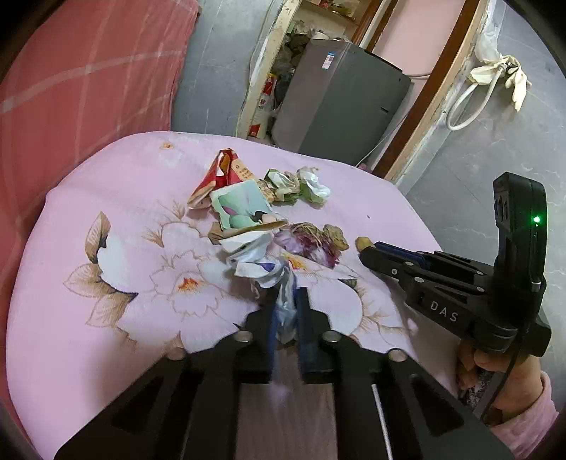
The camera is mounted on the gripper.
> Find which of the spot at pixel (231, 350) and the spot at pixel (200, 186) lies farther from the camera.
The spot at pixel (200, 186)
> What's the depth of the spot at pixel (341, 351) in this frame?
Around 7.0 centimetres
> distance from camera to the spot at pixel (177, 98)?
Around 47.5 centimetres
> How far off is the spot at pixel (343, 139) from whoever took this picture?
Around 110.3 centimetres
> Report the depth value at the spot at pixel (426, 250).
Around 22.4 centimetres
> How far off is the spot at pixel (231, 350) from the spot at pixel (341, 351)?
Around 4.0 centimetres
